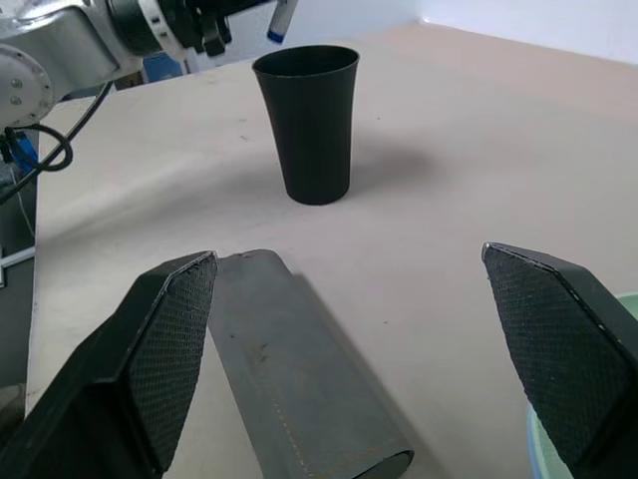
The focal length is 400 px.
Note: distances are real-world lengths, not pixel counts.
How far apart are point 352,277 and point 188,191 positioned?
19.6 cm

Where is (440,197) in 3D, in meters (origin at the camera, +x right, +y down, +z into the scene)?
(0.110, -0.035, 0.336)

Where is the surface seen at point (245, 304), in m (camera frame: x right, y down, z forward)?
(-0.037, 0.037, 0.220)

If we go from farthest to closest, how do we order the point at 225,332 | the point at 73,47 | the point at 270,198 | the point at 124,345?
the point at 270,198, the point at 73,47, the point at 225,332, the point at 124,345

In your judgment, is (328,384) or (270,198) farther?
(270,198)

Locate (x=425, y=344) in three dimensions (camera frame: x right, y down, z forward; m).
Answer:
(0.065, 0.061, 0.225)

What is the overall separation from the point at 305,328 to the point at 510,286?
127 millimetres

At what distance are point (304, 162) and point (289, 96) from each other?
0.058m

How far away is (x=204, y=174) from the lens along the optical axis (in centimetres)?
40.2

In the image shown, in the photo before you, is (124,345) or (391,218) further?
(391,218)

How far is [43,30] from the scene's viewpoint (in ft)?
0.847

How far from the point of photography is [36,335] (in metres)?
0.255

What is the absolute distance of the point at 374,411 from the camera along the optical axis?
0.165 m

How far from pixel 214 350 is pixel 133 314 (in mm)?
180

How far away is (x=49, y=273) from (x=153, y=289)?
289 millimetres

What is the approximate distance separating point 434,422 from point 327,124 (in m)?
0.214

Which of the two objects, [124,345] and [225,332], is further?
[225,332]

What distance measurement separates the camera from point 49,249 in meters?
0.326

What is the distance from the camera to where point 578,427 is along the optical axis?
0.067 metres

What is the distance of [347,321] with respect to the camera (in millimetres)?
246

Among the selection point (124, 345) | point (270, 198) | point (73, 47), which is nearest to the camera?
point (124, 345)

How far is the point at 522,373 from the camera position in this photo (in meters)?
0.084

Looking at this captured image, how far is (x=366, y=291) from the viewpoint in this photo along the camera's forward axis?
26.3 centimetres
